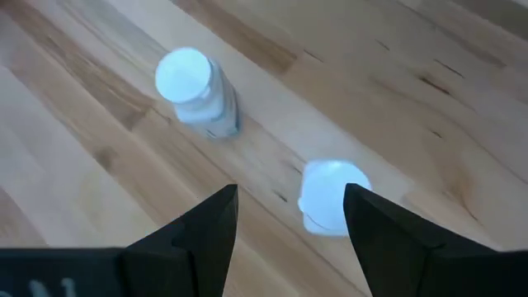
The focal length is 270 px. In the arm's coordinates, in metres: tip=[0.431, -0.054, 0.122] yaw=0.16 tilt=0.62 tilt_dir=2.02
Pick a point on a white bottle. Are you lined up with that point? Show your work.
White bottle: at (334, 198)
Spot straight below the gripper: (302, 201)
Offset right in the image ≈ 0.019 m
Offset up in the image ≈ 0.002 m
Image right, in the arm's axes = (cos(yaw), sin(yaw)) = (cos(0.16), sin(0.16)) = (0.987, 0.159)
Image up, in the arm's axes = (-sin(yaw), cos(yaw)) = (-0.159, 0.987)
Move = offset right × image right + offset up × image up = 0.019 × (0.987, 0.159) + 0.002 × (-0.159, 0.987) = (0.018, 0.005) m
Target = tip + move = (0.431, -0.054) + (0.018, 0.005) = (0.449, -0.049) m
Distance to move = √(0.018² + 0.005²) = 0.019 m
Lined up (within 0.02 m)? 0.019 < 0.02, so yes
